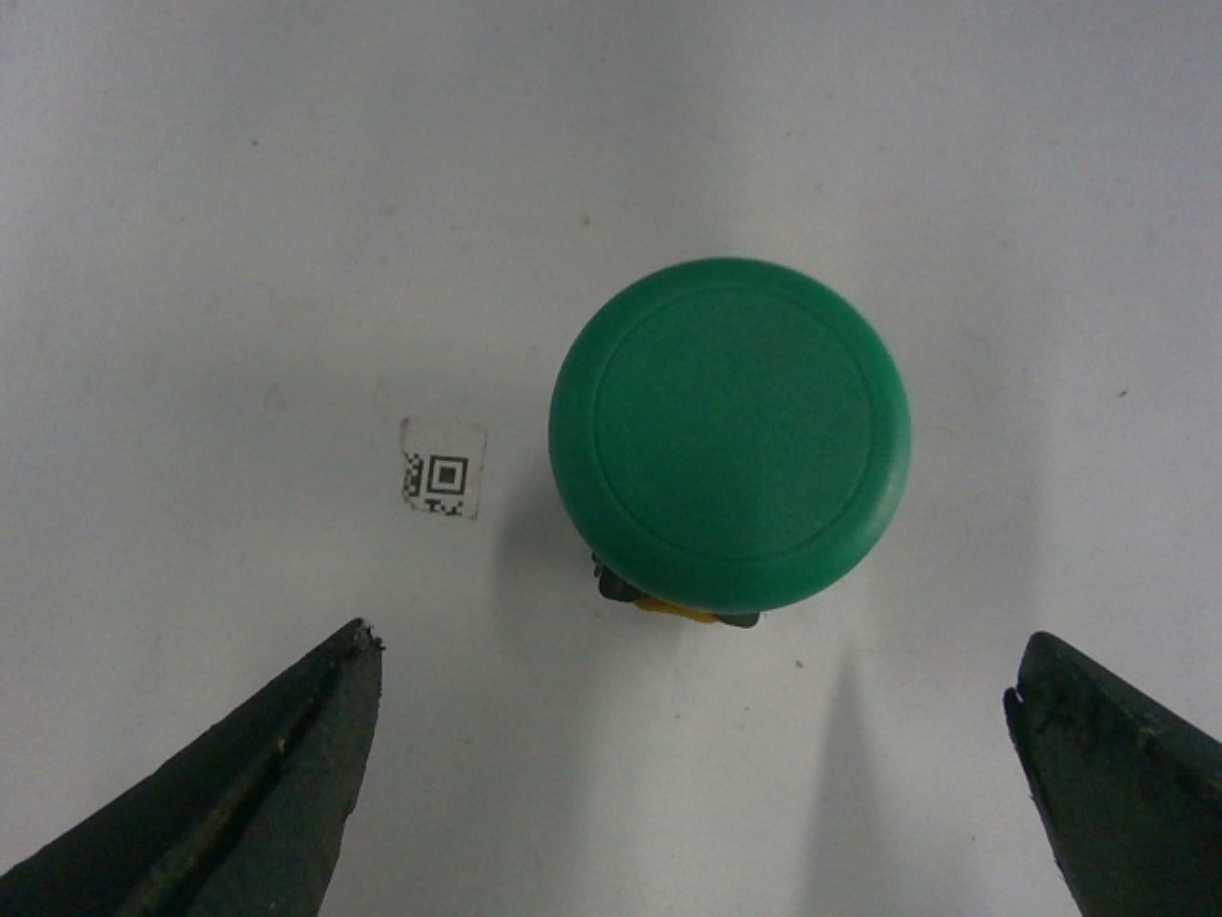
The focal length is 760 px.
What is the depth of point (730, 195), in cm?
16.7
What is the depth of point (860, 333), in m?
0.09
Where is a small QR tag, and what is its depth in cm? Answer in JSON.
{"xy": [443, 453], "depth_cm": 15.8}
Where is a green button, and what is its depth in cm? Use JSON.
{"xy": [732, 438], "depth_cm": 8.5}
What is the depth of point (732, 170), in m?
0.17
